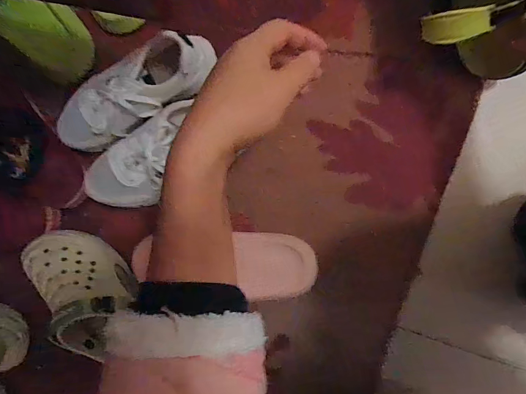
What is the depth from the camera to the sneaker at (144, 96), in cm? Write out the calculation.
Edges: (60, 139), (210, 42)
Real size across the view ≈ 23.7 cm
Size in pixels = √((210 - 60)² + (139 - 42)²) = 179 px
Focal length ≈ 340 px
Distance = focal length · real size / size in pixels = 340 · 23.7 / 179 = 45.0 cm
